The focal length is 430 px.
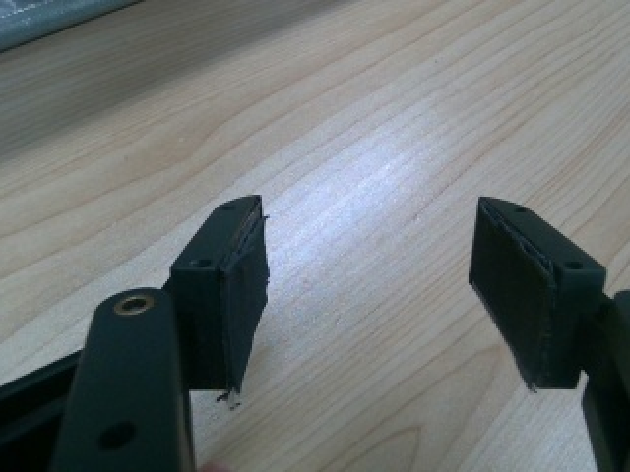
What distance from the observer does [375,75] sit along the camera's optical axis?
0.617 feet

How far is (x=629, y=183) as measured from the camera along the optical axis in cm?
18.3

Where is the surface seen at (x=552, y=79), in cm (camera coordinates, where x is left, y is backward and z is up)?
(-11.7, -20.3, 7.7)

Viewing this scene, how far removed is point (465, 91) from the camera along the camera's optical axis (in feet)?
0.630

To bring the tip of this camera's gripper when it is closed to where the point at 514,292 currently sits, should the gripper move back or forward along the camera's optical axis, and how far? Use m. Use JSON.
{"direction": "back", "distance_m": 0.022}

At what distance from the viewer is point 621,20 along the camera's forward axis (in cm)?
23.0

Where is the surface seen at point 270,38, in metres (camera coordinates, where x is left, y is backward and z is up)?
(0.019, -0.188, 0.087)

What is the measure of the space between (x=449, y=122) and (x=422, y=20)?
0.062m

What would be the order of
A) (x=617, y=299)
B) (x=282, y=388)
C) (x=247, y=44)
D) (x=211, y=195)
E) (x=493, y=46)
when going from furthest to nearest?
(x=493, y=46)
(x=247, y=44)
(x=211, y=195)
(x=282, y=388)
(x=617, y=299)

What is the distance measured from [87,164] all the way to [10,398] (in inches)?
4.14

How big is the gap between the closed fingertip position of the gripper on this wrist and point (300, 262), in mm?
45

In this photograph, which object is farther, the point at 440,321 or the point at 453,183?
the point at 453,183

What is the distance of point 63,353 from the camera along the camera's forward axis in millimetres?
129

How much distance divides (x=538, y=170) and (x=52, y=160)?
19.0cm

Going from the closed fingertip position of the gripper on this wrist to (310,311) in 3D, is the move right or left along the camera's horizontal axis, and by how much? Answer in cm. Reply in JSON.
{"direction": "left", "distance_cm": 1.9}

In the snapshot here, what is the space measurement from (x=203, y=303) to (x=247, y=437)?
67 mm

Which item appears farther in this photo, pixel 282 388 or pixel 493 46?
pixel 493 46

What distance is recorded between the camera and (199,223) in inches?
5.93

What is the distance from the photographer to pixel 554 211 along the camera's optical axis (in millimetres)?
171

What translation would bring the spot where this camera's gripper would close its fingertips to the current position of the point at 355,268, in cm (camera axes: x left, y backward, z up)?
(0.3, -4.0, -1.0)

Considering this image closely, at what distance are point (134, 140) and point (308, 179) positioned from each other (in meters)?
0.065

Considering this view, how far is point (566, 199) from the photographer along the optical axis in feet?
0.573

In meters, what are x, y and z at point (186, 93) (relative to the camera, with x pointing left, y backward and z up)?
(0.050, -0.171, 0.056)

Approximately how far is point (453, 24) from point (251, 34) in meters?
0.101

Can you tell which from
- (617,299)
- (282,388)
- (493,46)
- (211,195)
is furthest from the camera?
(493,46)

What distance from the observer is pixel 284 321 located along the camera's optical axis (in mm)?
140

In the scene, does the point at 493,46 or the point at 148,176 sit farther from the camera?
the point at 493,46
